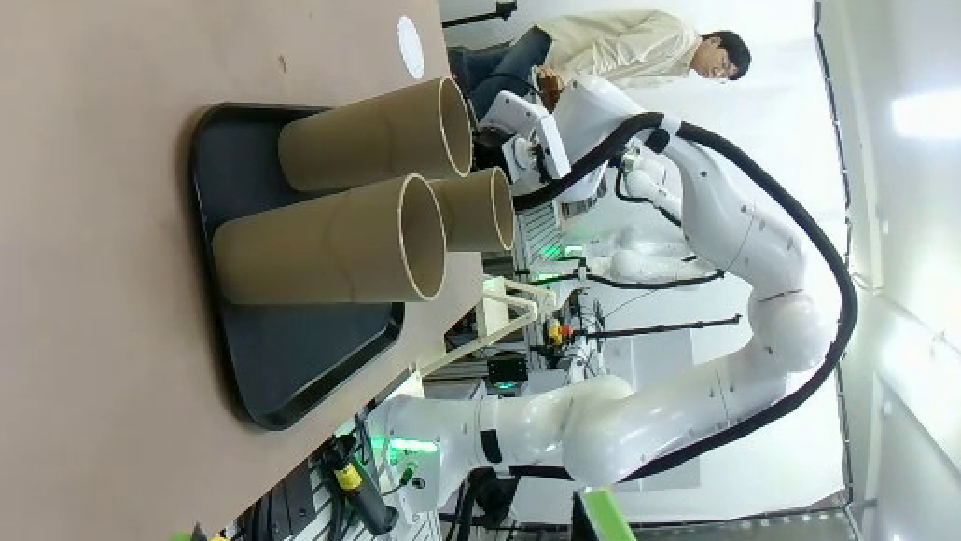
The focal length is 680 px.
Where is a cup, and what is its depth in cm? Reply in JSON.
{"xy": [403, 131], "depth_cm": 51.8}
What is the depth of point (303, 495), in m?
0.787
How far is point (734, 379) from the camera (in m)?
0.839
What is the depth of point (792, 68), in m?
2.653
